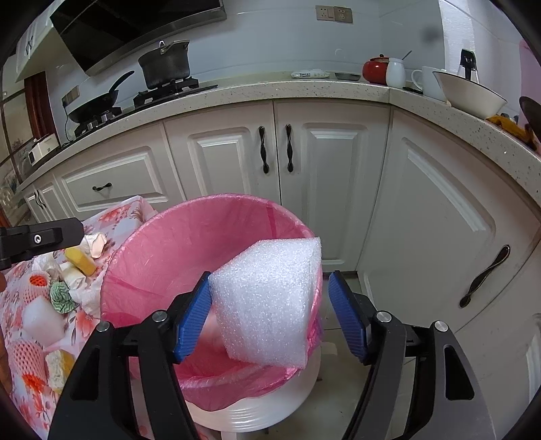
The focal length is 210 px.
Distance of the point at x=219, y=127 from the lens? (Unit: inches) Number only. 18.6
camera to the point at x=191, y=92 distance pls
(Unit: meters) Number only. 0.570
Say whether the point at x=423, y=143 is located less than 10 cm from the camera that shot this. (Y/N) N
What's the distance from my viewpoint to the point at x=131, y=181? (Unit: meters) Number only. 0.580
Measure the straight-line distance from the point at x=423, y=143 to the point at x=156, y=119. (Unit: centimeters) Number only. 61.2
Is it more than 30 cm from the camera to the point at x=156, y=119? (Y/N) Y
